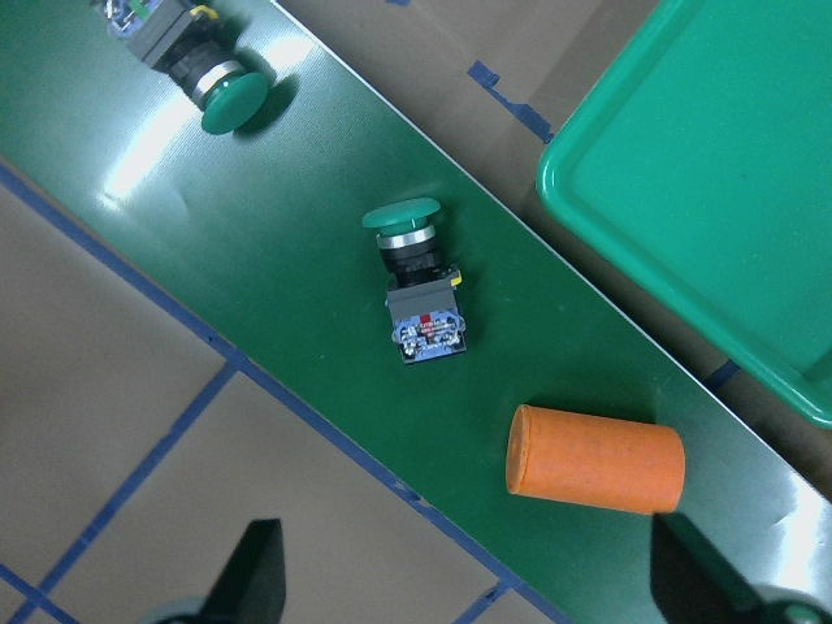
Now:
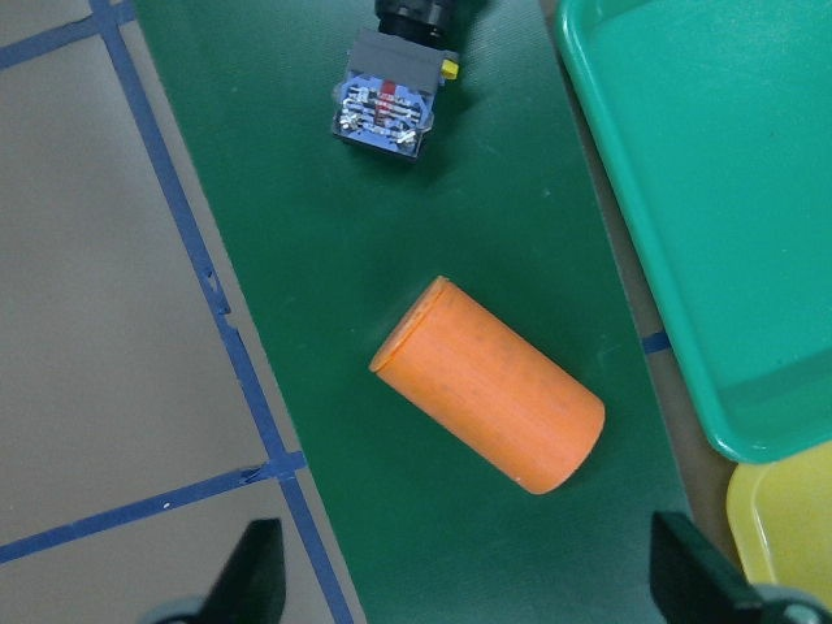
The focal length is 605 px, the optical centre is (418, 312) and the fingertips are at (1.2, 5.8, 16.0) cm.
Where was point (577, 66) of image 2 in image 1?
[563, 214]
